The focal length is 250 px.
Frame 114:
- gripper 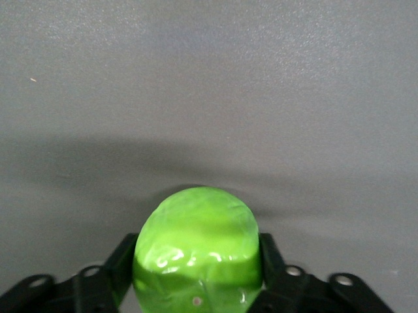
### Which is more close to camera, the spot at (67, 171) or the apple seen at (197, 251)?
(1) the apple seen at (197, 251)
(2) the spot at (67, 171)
1

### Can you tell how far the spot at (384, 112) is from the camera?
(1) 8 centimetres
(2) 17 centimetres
2

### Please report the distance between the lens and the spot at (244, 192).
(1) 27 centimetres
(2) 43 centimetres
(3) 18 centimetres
3

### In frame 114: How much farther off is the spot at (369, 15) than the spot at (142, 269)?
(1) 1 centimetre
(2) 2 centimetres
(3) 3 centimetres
3

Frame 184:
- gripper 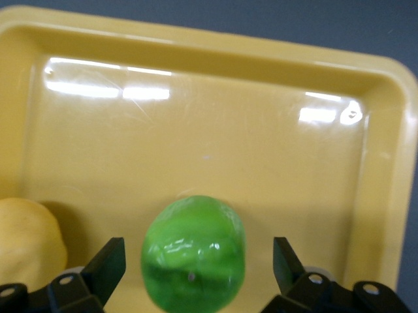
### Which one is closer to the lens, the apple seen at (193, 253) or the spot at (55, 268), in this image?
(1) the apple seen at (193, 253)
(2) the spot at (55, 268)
1

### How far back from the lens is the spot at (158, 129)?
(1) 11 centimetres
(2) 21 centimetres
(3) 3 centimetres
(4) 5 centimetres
2

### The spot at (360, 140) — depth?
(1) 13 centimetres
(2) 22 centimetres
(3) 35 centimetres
2

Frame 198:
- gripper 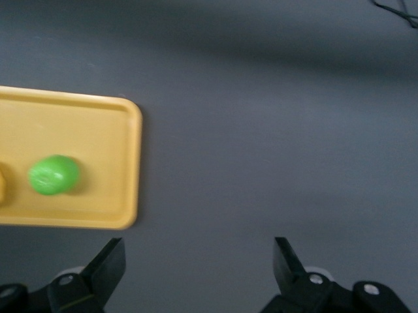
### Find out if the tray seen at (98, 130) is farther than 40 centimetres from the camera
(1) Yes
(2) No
1

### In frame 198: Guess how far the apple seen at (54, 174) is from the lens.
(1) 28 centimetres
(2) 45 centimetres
2

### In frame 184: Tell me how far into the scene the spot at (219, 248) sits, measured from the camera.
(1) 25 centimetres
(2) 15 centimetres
2

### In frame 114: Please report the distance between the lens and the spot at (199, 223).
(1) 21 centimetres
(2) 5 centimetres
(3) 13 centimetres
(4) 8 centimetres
3

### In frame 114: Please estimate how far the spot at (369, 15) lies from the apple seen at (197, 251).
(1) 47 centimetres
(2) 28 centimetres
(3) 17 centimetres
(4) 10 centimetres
3

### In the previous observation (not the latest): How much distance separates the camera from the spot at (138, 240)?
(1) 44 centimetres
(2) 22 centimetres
2

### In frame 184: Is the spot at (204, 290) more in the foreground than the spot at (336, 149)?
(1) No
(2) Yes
2

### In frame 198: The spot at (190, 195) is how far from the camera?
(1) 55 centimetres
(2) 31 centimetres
1

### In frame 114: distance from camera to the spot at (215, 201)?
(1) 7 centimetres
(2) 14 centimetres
2

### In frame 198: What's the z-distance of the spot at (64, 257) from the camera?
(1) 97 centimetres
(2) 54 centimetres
2

